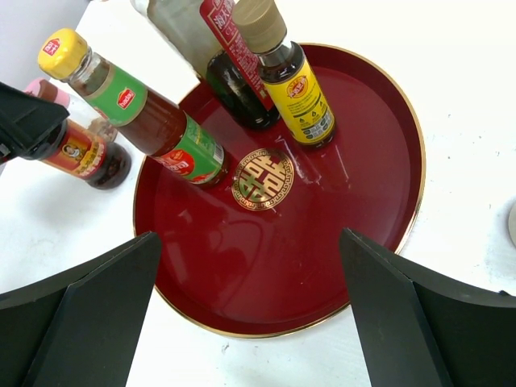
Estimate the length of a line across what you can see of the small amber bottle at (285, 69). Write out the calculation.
Actual size ≈ 3.5 cm
Endpoints: (262, 81), (307, 60)
Size in pixels = √((307 − 262)² + (81 − 60)²) = 50 px
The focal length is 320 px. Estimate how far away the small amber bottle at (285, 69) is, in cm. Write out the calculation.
Distance = focal length × actual size / size in pixels = 320 × 3.5 / 50 = 22.4 cm
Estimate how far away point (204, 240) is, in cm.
33.2
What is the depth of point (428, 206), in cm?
25.7
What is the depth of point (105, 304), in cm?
9.6
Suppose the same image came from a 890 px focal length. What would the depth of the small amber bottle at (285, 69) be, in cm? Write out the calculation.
Distance = focal length × actual size / size in pixels = 890 × 3.5 / 50 = 62.3 cm
